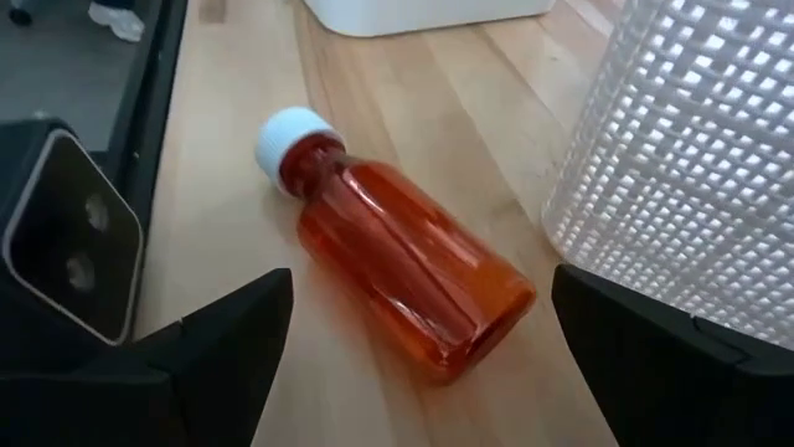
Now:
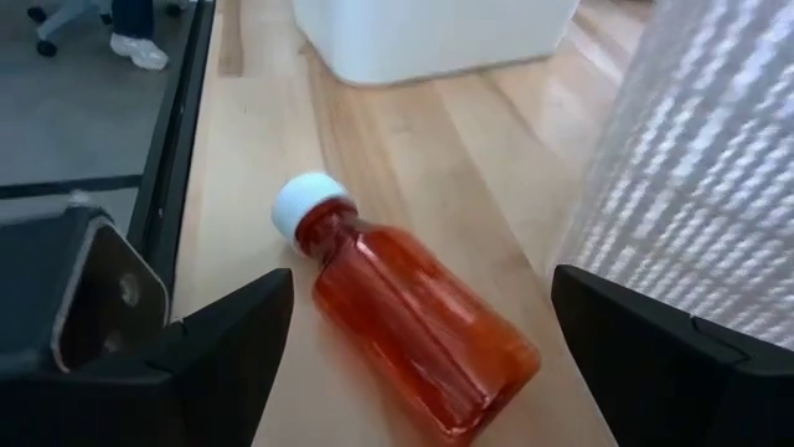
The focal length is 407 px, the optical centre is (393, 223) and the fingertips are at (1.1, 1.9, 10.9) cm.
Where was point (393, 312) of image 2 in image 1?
[381, 245]
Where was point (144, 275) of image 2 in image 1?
[114, 202]
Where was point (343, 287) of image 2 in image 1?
[329, 222]
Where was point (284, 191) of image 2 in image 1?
[267, 127]
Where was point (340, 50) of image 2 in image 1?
[327, 3]
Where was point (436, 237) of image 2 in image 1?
[426, 184]
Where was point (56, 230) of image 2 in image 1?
[12, 142]
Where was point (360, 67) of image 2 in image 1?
[348, 19]
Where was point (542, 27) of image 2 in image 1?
out of view
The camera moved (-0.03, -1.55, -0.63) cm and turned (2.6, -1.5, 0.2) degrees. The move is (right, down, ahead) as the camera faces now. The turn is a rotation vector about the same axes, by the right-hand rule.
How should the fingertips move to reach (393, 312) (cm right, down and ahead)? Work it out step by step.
Same point in image 1: (381, 245)
Lens distortion: small
Without the rotation = (381, 245) rotated by (-2.6, 1.5, -0.2) degrees = (392, 264)
Shift in y = 264 - 312 = -48 px
Pixels from centre = 264 - 223 = 41 px
Depth = (focal length × move down - pixels from centre × move ahead) / shift = (407 × (-1.55) - 41 × (-0.63)) / (-48) = (-630.85 - (-25.83)) / (-48) = -605.02 / (-48) = 12.6 cm
Right of the camera = (x - centre x) × depth / focal length = (393 - 393) × 12.6 / 407 = 0.0 cm
Down from the camera = (y - centre y) × depth / focal length = (312 - 223) × 12.6 / 407 = 2.8 cm
From the fingertips = (right, down, depth) - fingertips = (0.0, 2.8, 12.6) - (1.1, 1.9, 10.9) = (-1.1, 0.9, 1.7) cm
Between the fingers? maybe
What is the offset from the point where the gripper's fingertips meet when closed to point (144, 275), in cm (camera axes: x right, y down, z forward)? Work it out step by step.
Same point in image 1: (114, 202)
Lens distortion: small
Without the rotation = (114, 202) rotated by (-2.6, 1.5, -0.2) degrees = (130, 222)
Shift in y = 222 - 275 = -53 px
Pixels from centre = 222 - 223 = -1 px
Depth = (focal length × move down - pixels from centre × move ahead) / shift = (407 × (-1.55) - (-1) × (-0.63)) / (-53) = (-630.85 - 0.63) / (-53) = -631.48 / (-53) = 11.9 cm
Right of the camera = (x - centre x) × depth / focal length = (144 - 393) × 11.9 / 407 = -7.3 cm
Down from the camera = (y - centre y) × depth / focal length = (275 - 223) × 11.9 / 407 = 1.5 cm
From the fingertips = (right, down, depth) - fingertips = (-7.3, 1.5, 11.9) - (1.1, 1.9, 10.9) = (-8.4, -0.4, 1.0) cm
Between the fingers? no
